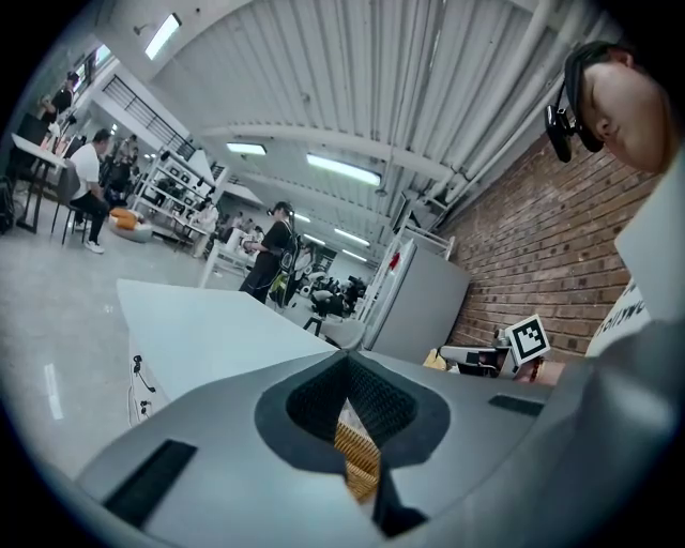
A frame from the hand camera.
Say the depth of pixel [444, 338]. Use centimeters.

Maybe 100.3cm.

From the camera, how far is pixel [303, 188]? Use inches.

I'd estimate 159.0in.

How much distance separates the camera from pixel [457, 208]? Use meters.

2.016m, roughly.

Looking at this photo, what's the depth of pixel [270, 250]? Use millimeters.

About 1491mm.

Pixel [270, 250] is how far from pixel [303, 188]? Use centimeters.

Just about 328.3cm.

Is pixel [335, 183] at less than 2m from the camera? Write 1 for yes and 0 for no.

0

